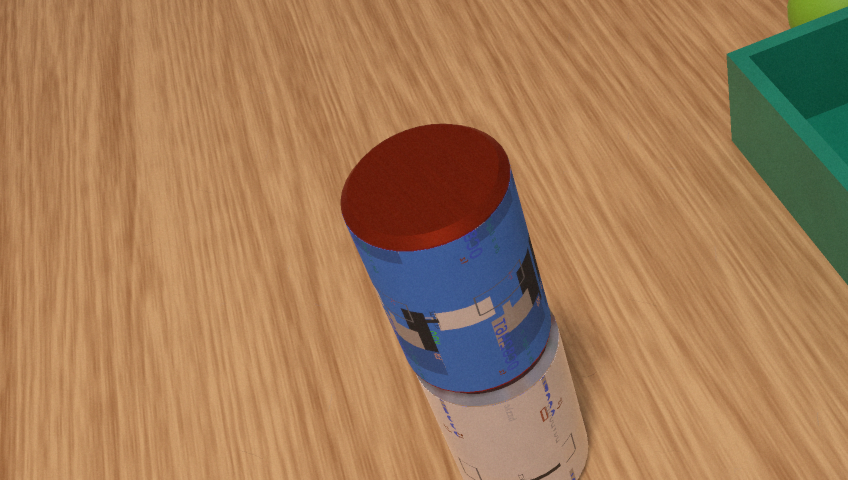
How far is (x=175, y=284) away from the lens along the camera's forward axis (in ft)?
2.504

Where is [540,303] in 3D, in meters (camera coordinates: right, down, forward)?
(0.054, 0.029, 0.486)

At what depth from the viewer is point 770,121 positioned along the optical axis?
637mm

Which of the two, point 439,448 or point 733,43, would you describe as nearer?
point 439,448

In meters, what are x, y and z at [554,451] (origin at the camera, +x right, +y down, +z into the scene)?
(0.067, 0.108, 0.540)

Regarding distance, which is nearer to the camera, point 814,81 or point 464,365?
point 464,365

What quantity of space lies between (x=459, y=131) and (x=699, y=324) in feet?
0.801

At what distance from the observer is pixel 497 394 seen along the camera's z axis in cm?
49.5

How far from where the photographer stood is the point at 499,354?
1.562ft

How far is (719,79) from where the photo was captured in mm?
762

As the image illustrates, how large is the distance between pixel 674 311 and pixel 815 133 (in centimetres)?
13.1

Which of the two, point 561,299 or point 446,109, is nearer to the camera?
point 561,299

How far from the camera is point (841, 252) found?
1.992 ft

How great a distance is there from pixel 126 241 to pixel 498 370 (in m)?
0.422

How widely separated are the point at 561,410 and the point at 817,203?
0.211 meters

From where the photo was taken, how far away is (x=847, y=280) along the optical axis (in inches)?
24.18

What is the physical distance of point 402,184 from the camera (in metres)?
0.443
